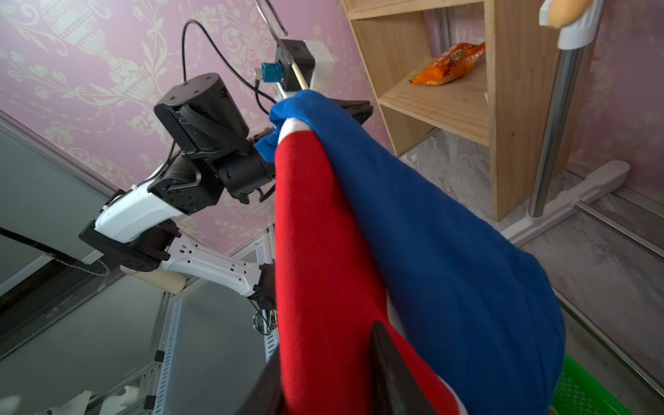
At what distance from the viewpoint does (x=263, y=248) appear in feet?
2.762

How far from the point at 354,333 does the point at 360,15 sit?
24.83 inches

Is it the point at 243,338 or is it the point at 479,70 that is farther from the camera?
the point at 243,338

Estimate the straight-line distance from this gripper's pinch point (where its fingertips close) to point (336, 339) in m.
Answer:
0.025

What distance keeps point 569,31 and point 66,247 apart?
123.9 cm

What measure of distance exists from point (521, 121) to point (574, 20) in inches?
7.15

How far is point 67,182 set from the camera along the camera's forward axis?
2.037 feet

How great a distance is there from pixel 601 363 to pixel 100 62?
1050 millimetres

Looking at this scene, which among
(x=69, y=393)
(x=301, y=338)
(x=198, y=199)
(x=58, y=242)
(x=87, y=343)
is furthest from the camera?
(x=87, y=343)

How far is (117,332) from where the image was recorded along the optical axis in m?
0.911

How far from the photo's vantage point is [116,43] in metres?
0.491

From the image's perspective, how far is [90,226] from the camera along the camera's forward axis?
0.360m

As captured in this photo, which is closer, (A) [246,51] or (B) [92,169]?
(A) [246,51]

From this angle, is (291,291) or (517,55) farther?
(517,55)

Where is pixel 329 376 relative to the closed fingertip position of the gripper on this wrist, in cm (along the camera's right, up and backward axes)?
(-0.1, 0.5, 2.9)

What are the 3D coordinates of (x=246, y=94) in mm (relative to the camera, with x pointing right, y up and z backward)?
(-230, 273, -622)

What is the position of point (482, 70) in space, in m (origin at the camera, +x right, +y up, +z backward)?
(0.349, 0.289, -0.542)

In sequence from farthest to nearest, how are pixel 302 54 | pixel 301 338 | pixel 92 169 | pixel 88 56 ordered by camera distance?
pixel 92 169
pixel 88 56
pixel 302 54
pixel 301 338

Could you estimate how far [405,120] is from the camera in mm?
771

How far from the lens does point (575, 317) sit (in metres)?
0.383

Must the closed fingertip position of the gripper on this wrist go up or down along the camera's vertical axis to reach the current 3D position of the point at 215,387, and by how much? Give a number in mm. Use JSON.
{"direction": "down", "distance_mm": 400}

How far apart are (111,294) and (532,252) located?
1.342m

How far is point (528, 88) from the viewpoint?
36.2 cm

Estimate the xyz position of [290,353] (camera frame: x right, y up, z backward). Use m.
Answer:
(-0.012, -0.039, -0.065)

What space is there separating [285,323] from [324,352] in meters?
0.014

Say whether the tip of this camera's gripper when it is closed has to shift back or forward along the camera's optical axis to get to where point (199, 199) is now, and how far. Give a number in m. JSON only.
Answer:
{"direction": "forward", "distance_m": 0.196}

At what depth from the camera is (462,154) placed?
27.20 inches
